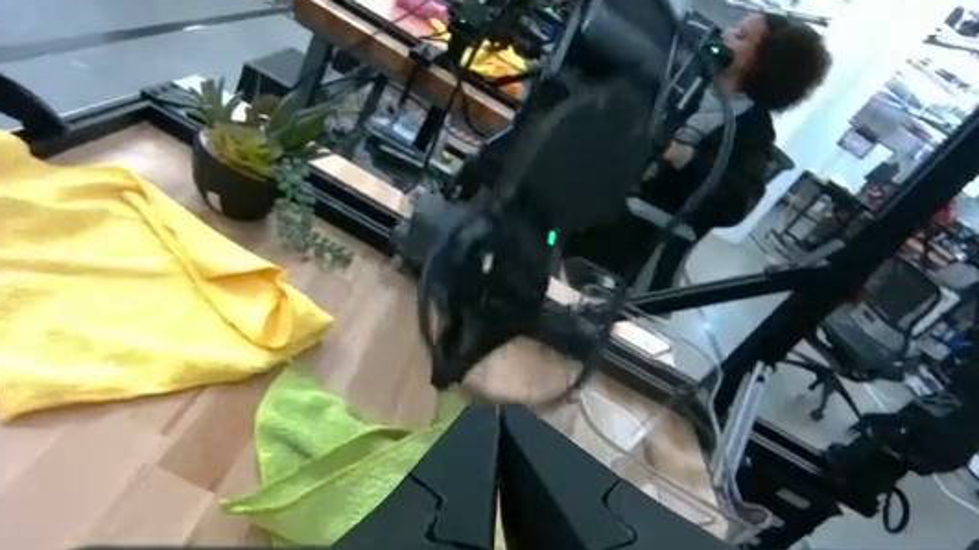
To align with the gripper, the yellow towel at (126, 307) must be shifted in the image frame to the right.
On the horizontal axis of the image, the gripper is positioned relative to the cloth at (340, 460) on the right.
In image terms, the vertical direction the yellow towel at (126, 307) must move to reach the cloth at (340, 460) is down.
